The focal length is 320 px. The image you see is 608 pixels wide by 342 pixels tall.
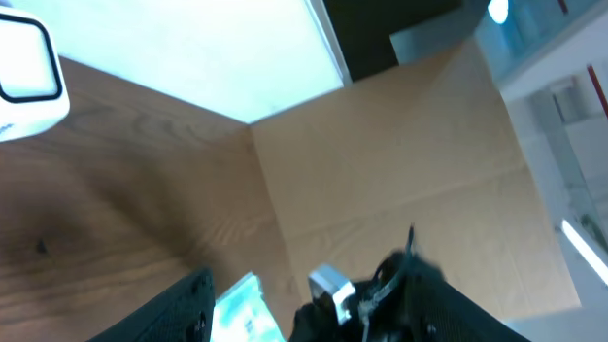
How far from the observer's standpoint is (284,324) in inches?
34.48

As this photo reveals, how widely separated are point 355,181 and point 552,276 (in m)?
0.612

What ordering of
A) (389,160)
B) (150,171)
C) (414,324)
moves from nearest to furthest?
(414,324)
(150,171)
(389,160)

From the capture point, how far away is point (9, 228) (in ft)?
1.097

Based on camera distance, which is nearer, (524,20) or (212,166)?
(212,166)

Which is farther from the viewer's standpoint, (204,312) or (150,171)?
(150,171)

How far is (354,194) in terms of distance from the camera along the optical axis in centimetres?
102.0

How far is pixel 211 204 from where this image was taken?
2.366 ft

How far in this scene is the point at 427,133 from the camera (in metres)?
0.962

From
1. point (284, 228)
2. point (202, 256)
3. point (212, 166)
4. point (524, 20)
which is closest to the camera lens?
point (202, 256)

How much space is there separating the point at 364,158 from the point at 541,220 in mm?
529

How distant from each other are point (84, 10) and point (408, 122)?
836mm

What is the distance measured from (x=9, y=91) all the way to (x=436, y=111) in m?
0.953

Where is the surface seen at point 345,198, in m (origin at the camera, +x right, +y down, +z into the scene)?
(0.135, 0.090, 1.028)

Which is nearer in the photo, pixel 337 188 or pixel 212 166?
pixel 212 166

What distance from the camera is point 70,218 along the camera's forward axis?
0.400 meters

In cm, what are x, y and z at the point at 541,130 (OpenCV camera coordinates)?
(238.2, -40.5, 310.1)

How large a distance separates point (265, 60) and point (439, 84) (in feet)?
1.827

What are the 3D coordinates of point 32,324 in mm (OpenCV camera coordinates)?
(-280, 158, 327)

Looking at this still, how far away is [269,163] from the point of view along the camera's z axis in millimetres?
1092

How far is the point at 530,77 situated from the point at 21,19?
11.453 feet

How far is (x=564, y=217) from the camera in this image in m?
3.005

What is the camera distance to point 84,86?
487 millimetres
